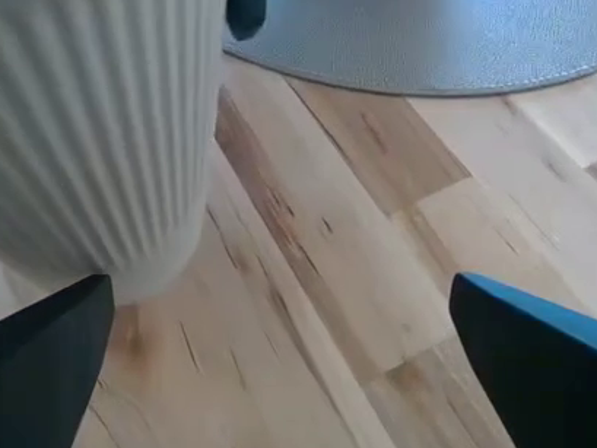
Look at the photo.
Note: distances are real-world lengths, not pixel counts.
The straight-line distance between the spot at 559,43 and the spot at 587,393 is twenty-two centimetres.
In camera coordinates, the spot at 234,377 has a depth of sixteen centimetres.
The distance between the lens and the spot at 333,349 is seventeen centimetres.
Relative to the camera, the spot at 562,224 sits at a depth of twenty centimetres.
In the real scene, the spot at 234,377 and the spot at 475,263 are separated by ten centimetres, point to point.
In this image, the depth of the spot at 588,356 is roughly eight centimetres.
